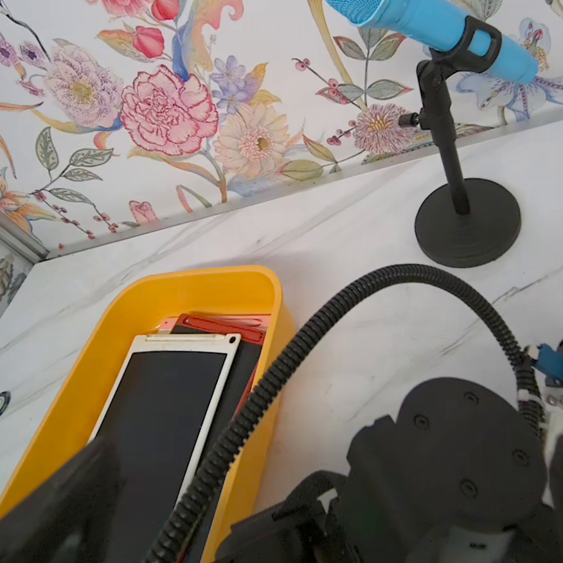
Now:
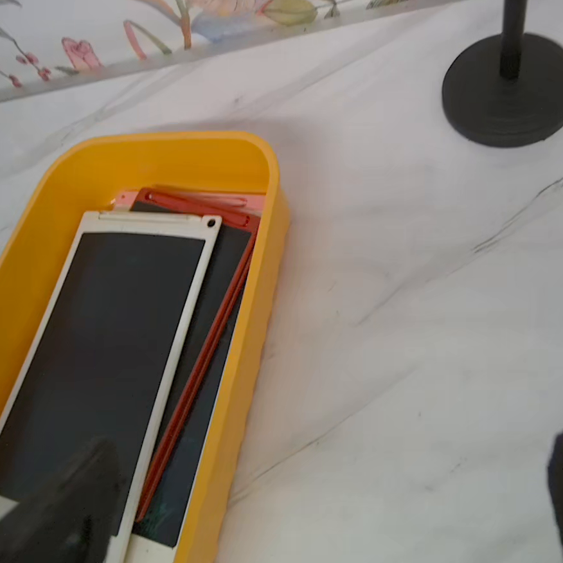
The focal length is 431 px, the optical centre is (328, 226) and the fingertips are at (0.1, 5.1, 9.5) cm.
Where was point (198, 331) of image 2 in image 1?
[217, 429]
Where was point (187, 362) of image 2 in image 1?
[206, 456]
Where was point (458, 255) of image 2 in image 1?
[429, 358]
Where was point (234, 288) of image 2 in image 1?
[248, 391]
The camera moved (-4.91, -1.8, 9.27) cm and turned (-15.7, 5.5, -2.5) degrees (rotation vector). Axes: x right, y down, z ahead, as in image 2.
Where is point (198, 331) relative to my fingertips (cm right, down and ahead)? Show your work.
Match in image 1: (217, 429)
Lens distortion: small, but non-square pixels can throw off triangulation
Estimated depth ≈ 34.1 cm
Right of the camera ≈ -10.3 cm
Down from the camera ≈ 7.8 cm
Offset = (right, down, depth) - fingertips = (-10.3, 7.8, 34.1) - (0.1, 5.1, 9.5) = (-10.4, 2.7, 24.6) cm
If I closed now, would that point be between the fingertips? no
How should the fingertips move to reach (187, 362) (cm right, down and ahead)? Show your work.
Match in image 1: (206, 456)
Lens distortion: small, but non-square pixels can throw off triangulation
Estimated depth ≈ 33.2 cm
Right of the camera ≈ -10.9 cm
Down from the camera ≈ 9.8 cm
Offset = (right, down, depth) - fingertips = (-10.9, 9.8, 33.2) - (0.1, 5.1, 9.5) = (-11.0, 4.7, 23.7) cm
If I closed now, would that point be between the fingertips? no
